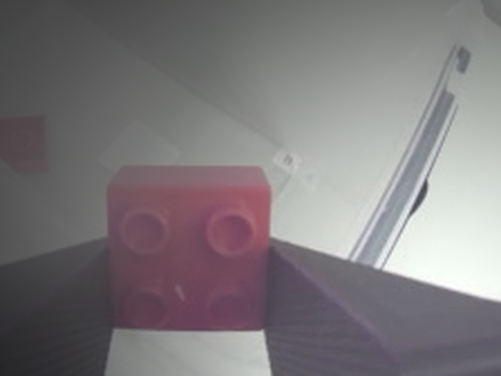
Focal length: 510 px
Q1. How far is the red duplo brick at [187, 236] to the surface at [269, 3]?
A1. Straight line: 18.9 centimeters.

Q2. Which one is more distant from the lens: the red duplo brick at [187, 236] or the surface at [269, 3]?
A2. The surface at [269, 3] sits farther back.

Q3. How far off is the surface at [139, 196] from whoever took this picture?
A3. That's 9.2 centimeters.

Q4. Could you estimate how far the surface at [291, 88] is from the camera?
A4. Maybe 29.2 centimeters.

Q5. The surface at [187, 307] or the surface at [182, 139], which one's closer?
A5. That's the surface at [187, 307].

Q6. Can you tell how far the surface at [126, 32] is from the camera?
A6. 33.5 centimeters.

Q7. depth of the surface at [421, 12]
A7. Around 20.8 centimeters.

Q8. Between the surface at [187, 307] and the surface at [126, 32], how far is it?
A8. I get 28.1 centimeters.

